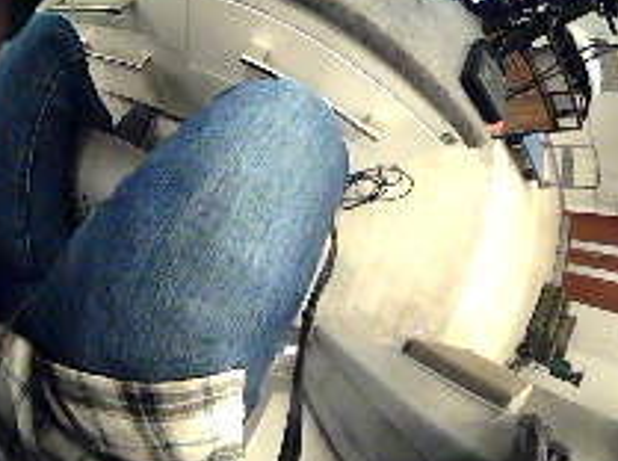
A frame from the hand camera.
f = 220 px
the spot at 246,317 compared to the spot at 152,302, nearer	spot at 152,302
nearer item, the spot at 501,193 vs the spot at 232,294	spot at 232,294
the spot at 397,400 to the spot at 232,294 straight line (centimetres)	45.7
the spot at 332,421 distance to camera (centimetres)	44.3
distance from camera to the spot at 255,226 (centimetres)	11.4
